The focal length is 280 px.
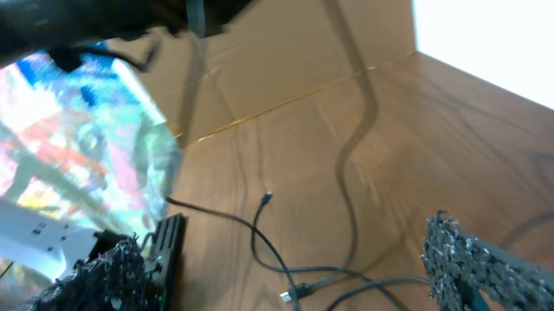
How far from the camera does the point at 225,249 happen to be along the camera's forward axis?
0.519 metres

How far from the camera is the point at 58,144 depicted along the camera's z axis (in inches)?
35.47

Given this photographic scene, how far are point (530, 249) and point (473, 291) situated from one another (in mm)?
390

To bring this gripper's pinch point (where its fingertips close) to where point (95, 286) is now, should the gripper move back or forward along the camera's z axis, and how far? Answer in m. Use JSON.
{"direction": "back", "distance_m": 0.022}

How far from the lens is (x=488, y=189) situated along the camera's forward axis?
416 millimetres

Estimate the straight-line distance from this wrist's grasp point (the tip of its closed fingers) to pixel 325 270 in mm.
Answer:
357

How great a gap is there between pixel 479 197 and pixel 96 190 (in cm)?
112.0

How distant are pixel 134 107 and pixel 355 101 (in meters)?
0.660

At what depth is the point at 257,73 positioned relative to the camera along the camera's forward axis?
2.732 feet

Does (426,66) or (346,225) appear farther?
(426,66)

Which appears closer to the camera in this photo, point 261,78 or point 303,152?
point 303,152

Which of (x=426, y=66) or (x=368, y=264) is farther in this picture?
(x=426, y=66)

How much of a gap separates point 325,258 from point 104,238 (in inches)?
12.84

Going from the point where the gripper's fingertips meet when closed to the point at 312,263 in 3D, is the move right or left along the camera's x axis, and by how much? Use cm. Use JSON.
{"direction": "right", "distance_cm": 6.0}

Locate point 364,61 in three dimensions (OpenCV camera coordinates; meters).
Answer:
(0.273, -0.278, 0.845)

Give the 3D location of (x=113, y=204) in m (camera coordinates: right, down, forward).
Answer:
(-0.603, 0.190, 1.050)

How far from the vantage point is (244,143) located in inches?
31.24

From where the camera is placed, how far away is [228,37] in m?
0.769

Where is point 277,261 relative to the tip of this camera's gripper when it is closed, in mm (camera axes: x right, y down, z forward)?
(5, 141, 363)

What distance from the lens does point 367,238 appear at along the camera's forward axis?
42.9cm

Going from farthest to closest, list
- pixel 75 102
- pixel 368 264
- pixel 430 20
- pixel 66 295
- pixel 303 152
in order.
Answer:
pixel 75 102 → pixel 430 20 → pixel 303 152 → pixel 368 264 → pixel 66 295

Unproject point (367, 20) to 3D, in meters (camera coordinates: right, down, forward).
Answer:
(0.261, -0.374, 0.781)

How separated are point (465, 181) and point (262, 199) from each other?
14.18 inches

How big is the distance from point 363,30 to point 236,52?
0.367 m

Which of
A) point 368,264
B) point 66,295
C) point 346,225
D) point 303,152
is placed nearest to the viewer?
point 66,295

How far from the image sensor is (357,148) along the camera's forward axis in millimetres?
599

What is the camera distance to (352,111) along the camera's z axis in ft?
2.351
